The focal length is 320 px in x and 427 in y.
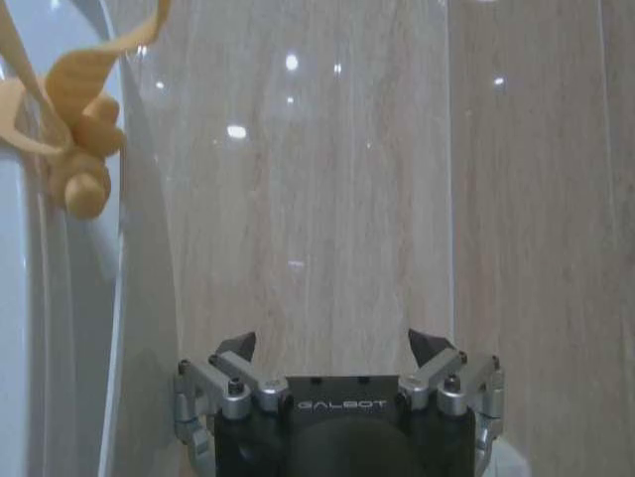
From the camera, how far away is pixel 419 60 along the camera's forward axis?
1.844 ft

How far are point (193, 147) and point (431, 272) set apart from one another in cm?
40.9

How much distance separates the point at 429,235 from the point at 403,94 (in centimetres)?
18.6

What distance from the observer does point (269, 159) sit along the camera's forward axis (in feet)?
1.706

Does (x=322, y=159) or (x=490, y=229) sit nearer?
(x=490, y=229)

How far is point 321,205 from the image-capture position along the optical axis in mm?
518

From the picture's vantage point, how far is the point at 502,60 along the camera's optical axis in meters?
0.438

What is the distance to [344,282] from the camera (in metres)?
0.507

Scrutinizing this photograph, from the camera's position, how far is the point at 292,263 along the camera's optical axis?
50.4 cm

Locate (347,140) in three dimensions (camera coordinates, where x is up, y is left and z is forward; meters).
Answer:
(0.128, -0.045, 0.533)

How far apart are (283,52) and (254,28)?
0.194ft

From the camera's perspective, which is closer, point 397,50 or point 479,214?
point 479,214

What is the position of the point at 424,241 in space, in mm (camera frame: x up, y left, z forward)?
(2, -169, 522)

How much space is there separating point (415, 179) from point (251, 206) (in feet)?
0.886

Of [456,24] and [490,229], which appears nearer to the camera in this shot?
[490,229]

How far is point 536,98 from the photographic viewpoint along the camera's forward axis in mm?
382

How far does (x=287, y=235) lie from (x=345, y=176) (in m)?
0.120

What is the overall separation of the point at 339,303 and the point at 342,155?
0.181 meters

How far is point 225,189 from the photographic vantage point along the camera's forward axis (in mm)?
509

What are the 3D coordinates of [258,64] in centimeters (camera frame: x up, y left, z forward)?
(22.6, 10.4, 53.9)

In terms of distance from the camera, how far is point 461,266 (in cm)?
50.5
